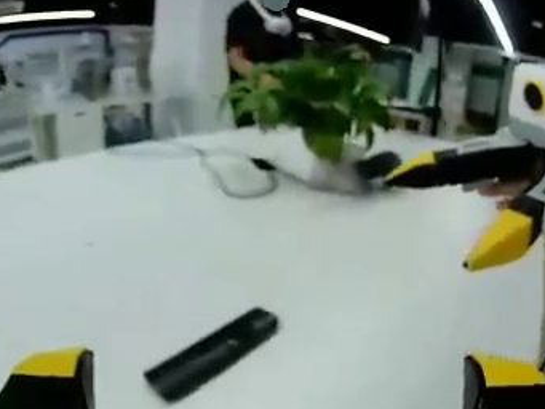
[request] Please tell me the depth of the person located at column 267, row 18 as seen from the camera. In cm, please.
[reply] It's about 145.0 centimeters away.
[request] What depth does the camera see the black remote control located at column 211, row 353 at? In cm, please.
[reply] 29.8 centimeters or so.
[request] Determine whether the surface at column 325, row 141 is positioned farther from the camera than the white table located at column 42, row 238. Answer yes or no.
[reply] Yes.
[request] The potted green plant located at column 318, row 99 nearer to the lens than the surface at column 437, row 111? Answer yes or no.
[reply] Yes.
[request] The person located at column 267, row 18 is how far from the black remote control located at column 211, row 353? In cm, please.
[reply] About 154.9 centimeters.
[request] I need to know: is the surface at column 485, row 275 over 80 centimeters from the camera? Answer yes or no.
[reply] No.
